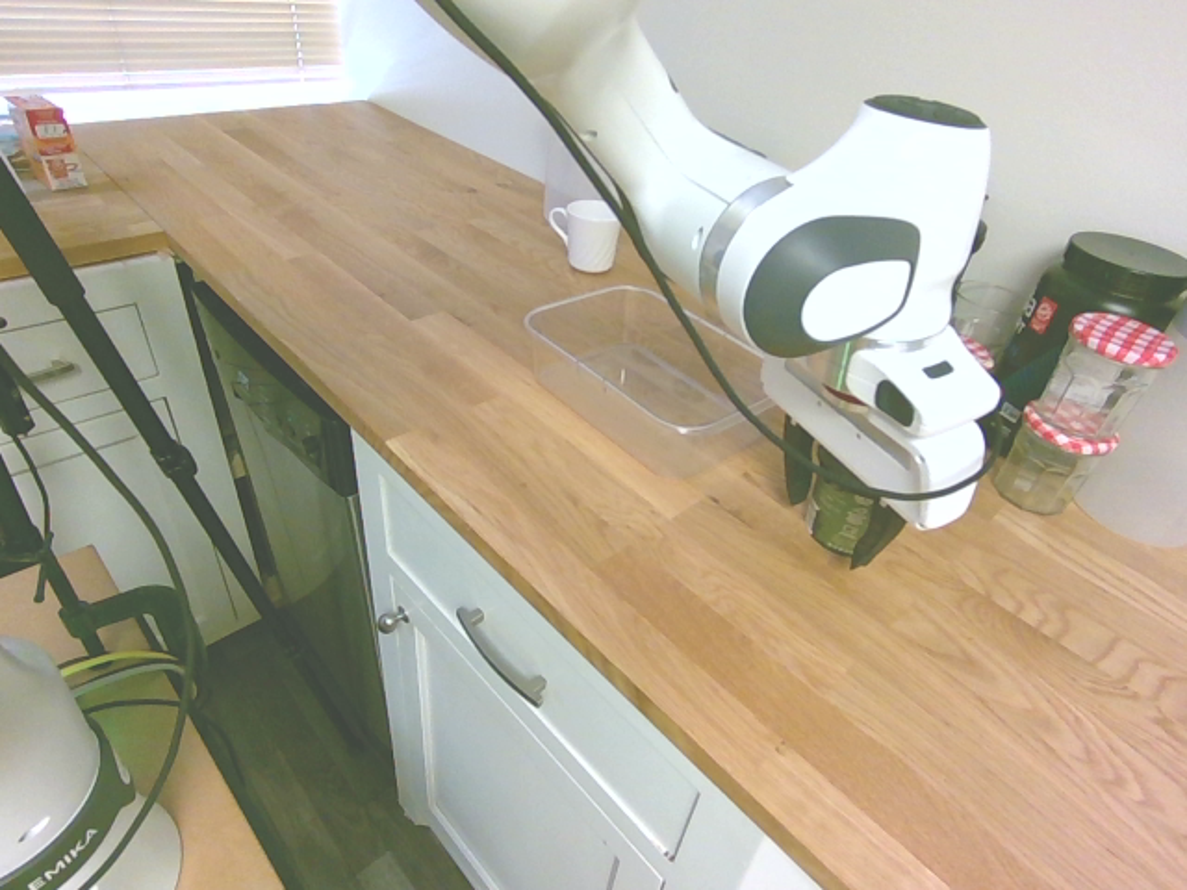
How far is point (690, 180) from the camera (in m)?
0.44
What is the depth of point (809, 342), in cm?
39.7
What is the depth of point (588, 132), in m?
0.41
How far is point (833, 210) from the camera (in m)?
0.38
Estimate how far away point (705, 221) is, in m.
0.42
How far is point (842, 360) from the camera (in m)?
0.47
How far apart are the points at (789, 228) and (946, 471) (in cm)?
19.5
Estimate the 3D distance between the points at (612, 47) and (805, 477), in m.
0.39
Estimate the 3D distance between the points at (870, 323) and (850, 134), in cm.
10.3
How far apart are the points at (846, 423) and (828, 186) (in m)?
0.20
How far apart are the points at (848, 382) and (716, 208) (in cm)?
15.1
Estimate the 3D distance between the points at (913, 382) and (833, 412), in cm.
9.3
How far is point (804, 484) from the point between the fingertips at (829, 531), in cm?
4.5
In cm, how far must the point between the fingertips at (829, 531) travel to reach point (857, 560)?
4.8
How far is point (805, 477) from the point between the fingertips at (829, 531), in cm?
5.0
